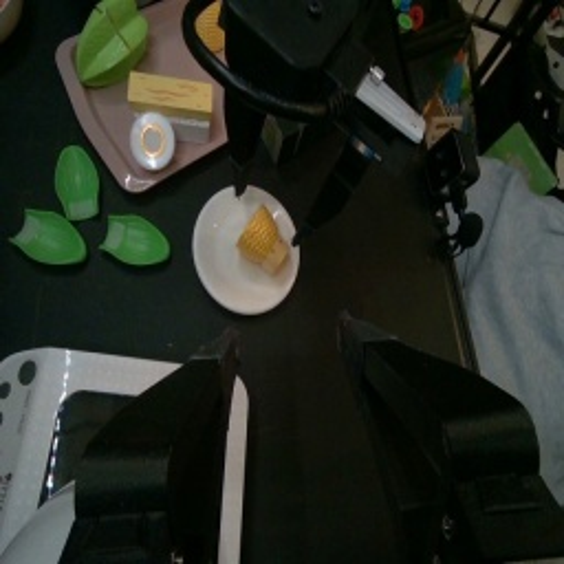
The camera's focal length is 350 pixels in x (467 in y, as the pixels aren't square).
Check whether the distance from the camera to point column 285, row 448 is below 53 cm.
Yes.
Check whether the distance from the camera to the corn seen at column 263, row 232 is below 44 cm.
Yes.
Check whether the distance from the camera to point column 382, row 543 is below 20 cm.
No.
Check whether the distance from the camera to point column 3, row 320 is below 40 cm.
Yes.
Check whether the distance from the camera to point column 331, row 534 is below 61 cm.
Yes.
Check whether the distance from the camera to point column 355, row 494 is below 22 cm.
No.
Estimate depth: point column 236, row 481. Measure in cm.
27.6
